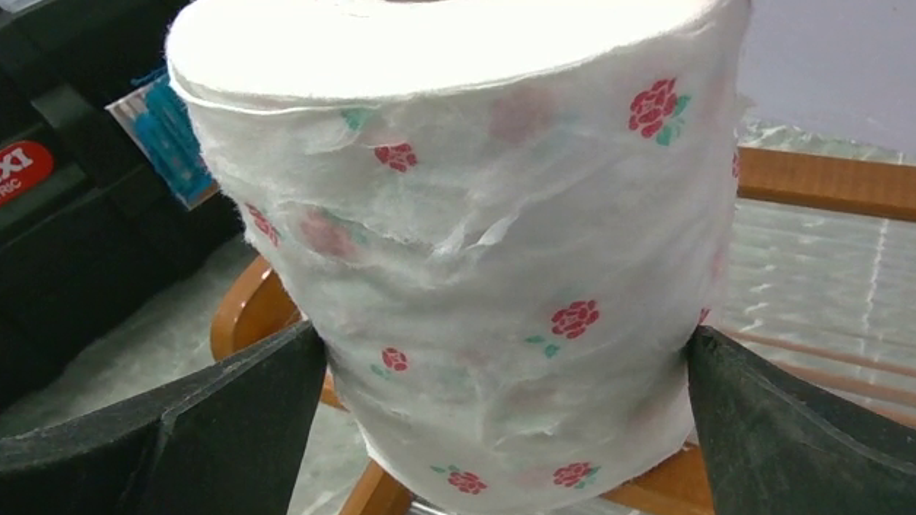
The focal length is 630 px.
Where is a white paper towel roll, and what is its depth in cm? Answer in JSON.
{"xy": [466, 105], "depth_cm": 8.2}
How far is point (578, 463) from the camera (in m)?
0.138
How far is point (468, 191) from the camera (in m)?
0.091
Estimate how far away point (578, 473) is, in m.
0.140
